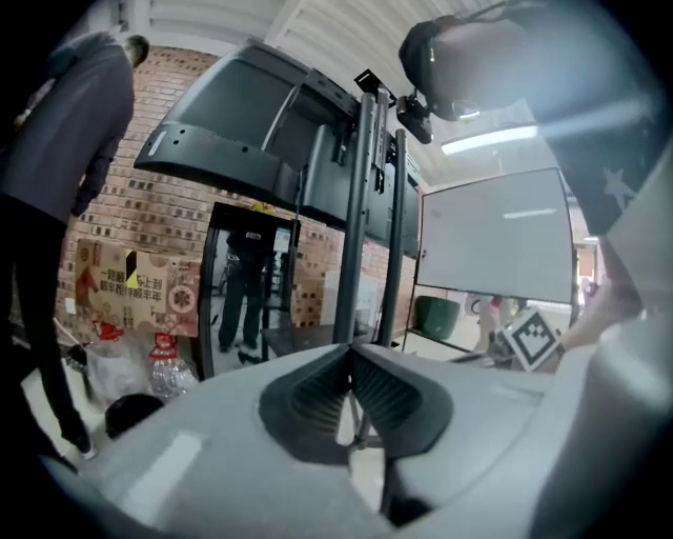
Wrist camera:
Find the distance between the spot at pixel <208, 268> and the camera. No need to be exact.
19 inches
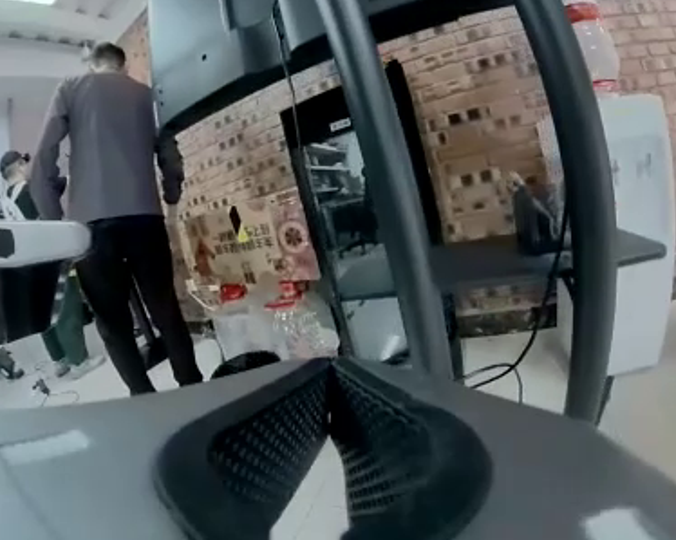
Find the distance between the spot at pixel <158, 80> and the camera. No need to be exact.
17 inches
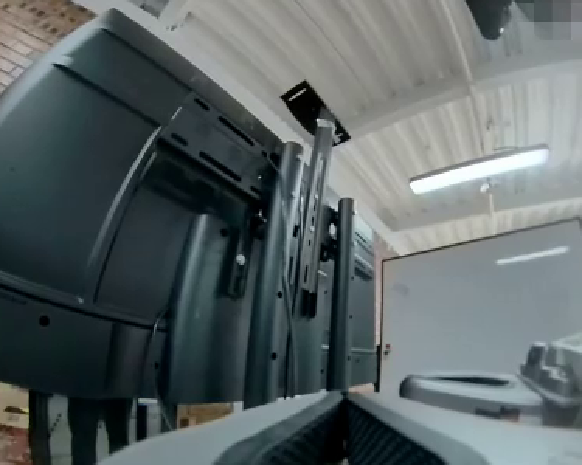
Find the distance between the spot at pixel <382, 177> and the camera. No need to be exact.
88 inches
